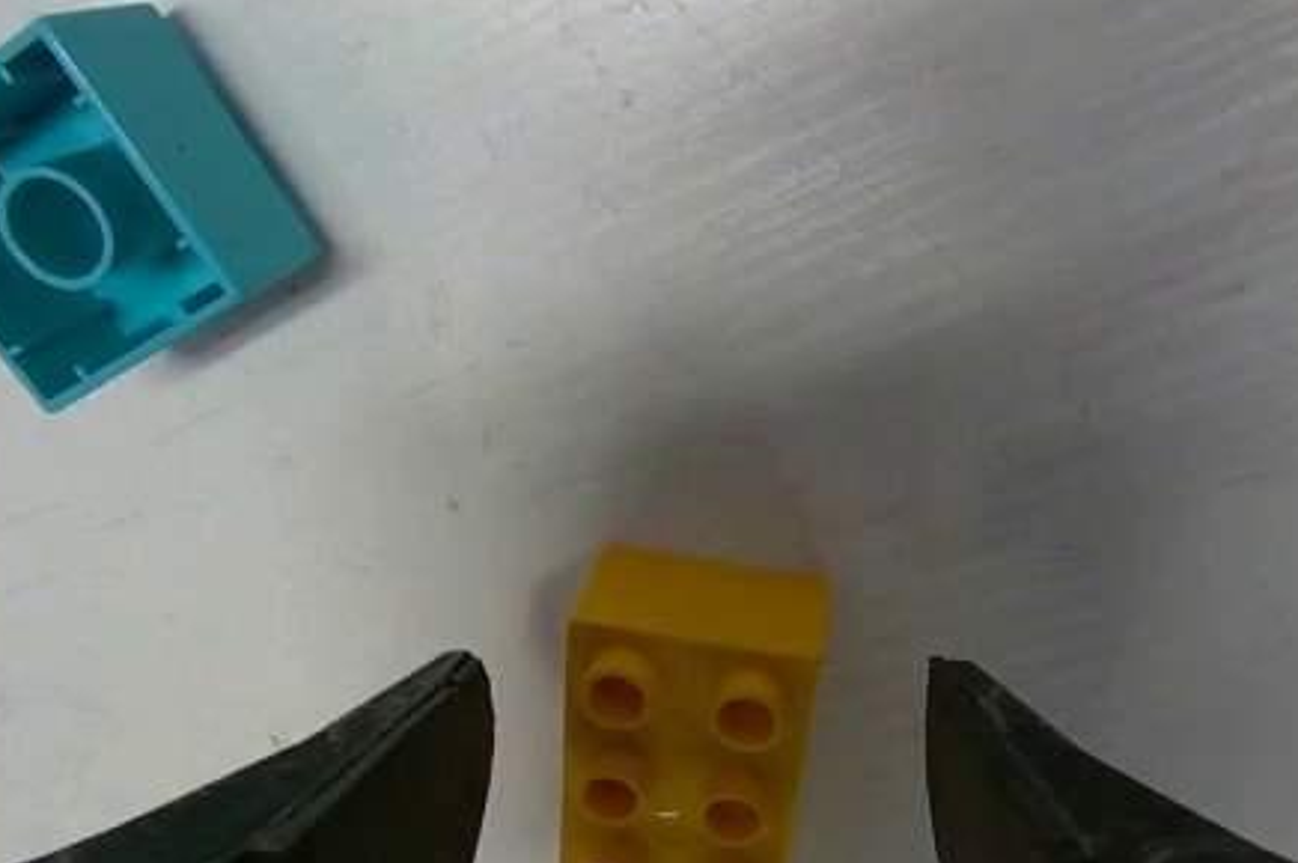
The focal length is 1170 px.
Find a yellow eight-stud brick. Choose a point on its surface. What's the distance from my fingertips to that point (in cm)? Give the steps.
Where the fingertips would meet: at (703, 684), depth ≈ 14.9 cm
Yellow eight-stud brick: at (689, 781), depth ≈ 15.4 cm
Forward = object depth - fingertip depth = 15.4 - 14.9 = 0.5 cm
Right of the fingertips ≈ -0.2 cm
Down from the fingertips ≈ 1.3 cm
Total distance = √(forward² + right² + down²) = √(0.5² + (-0.2)² + 1.3²) = 1.4 cm
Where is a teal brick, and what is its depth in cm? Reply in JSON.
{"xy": [84, 191], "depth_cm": 12.1}
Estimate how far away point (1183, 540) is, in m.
0.15
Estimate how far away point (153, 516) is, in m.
0.17
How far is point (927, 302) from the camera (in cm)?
13.7
